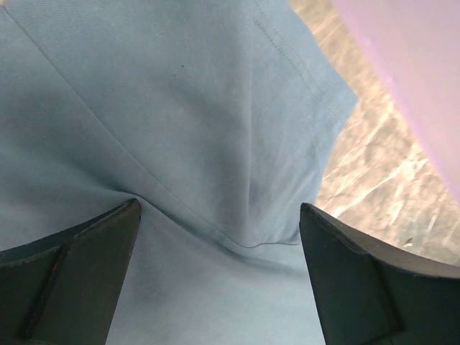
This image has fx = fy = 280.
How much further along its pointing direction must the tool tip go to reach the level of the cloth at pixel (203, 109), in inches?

About 1.9 inches.

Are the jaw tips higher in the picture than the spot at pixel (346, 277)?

Yes.

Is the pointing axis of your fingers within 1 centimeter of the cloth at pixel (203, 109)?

No

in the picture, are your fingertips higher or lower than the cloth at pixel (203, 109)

Lower.

